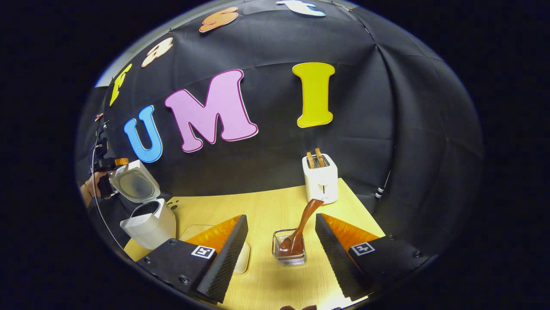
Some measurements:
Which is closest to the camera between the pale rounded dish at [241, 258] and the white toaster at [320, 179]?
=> the pale rounded dish
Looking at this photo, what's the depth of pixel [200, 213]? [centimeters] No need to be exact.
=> approx. 58cm
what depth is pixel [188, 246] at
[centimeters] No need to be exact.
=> approx. 6cm
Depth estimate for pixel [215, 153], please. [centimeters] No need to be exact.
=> approx. 56cm
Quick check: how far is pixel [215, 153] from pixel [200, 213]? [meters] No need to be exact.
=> approx. 0.37m
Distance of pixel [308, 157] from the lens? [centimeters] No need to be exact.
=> approx. 55cm
